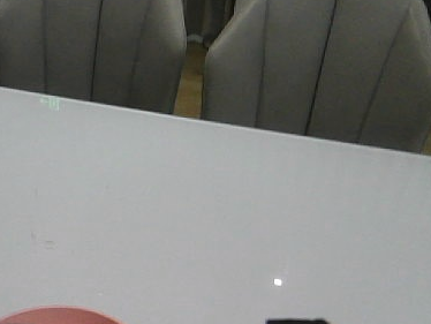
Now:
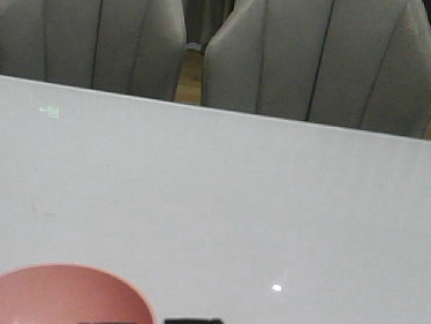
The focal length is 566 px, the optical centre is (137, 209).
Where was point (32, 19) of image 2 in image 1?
[32, 22]
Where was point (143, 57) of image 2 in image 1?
[143, 61]
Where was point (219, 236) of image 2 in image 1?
[218, 265]
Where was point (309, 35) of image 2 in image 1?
[310, 40]
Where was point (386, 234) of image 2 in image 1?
[385, 261]
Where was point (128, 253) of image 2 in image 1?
[127, 283]
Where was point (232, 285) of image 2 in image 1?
[230, 318]
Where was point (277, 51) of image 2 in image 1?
[277, 56]
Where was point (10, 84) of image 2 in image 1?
[10, 97]
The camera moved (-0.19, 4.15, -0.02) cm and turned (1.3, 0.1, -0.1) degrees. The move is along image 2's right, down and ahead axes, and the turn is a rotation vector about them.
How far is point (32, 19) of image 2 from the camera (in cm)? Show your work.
Match in image 1: (32, 22)
Lens distortion: small
Corrected for the turn = (32, 22) rotated by (-1.3, -0.1, 0.1) degrees = (32, 36)
Parallax in y = 36 - 19 = 17 px
Pixels from centre = 36 - 209 = -173 px
Depth = (focal length * move down - pixels from centre * move ahead) / parallax = (566 * 4.15 - (-173) * (-0.02)) / 17 = (2348.9 - 3.46) / 17 = 2345.44 / 17 = 138.0 cm
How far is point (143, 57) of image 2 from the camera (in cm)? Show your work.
Match in image 1: (143, 61)
Lens distortion: small
Corrected for the turn = (143, 61) rotated by (-1.3, -0.1, 0.1) degrees = (142, 75)
Parallax in y = 75 - 57 = 18 px
Pixels from centre = 75 - 209 = -134 px
Depth = (focal length * move down - pixels from centre * move ahead) / parallax = (566 * 4.15 - (-134) * (-0.02)) / 18 = (2348.9 - 2.68) / 18 = 2346.22 / 18 = 130.3 cm
